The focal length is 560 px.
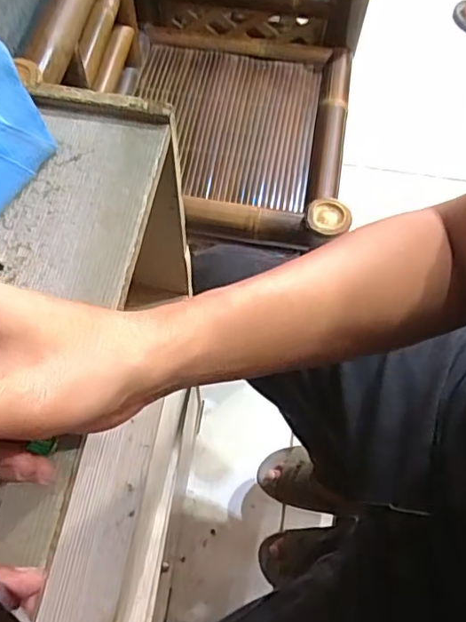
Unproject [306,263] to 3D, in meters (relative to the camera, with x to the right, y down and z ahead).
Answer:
(0.046, -0.030, 0.347)

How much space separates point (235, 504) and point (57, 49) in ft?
2.86

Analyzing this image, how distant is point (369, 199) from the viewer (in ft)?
4.69

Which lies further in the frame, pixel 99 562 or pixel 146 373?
pixel 99 562

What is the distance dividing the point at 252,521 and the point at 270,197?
634 mm

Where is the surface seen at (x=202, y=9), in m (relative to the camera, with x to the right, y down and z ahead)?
(-0.063, -0.632, 1.120)

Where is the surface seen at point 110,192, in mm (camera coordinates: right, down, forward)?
(-74, -72, 330)

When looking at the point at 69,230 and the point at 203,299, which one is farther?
the point at 69,230

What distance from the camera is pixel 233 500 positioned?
112.7cm

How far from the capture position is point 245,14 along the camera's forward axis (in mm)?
1135

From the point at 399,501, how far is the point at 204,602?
681 millimetres

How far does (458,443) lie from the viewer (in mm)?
484

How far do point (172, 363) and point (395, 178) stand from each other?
1.29 m

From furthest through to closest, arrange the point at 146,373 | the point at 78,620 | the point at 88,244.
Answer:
1. the point at 78,620
2. the point at 88,244
3. the point at 146,373

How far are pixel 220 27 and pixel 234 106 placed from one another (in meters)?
0.20

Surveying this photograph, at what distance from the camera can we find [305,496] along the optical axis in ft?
3.31

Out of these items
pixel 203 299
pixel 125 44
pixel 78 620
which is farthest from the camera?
pixel 125 44

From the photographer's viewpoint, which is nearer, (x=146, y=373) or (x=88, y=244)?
(x=146, y=373)

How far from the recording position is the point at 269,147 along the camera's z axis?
1.10 metres

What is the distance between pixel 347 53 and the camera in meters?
1.13

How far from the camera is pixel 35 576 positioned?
24.1 centimetres

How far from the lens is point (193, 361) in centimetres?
27.0

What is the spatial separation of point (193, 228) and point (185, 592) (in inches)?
26.86
